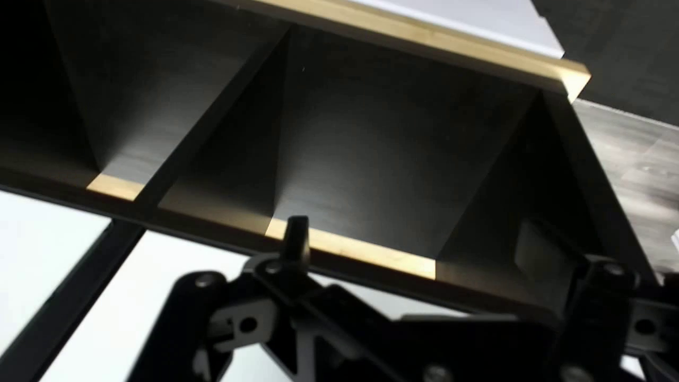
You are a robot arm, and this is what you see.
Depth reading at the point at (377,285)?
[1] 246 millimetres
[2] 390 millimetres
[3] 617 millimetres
1
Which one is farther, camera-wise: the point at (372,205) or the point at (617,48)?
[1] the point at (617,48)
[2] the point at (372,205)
1
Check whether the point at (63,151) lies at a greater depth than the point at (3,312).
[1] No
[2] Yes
2
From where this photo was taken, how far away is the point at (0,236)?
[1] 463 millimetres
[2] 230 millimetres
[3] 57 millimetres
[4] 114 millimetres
2
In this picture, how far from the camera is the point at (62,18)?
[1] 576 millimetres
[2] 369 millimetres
1
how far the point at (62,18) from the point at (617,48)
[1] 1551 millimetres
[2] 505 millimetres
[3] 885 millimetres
1
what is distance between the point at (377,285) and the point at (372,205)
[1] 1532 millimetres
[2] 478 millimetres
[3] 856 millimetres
2
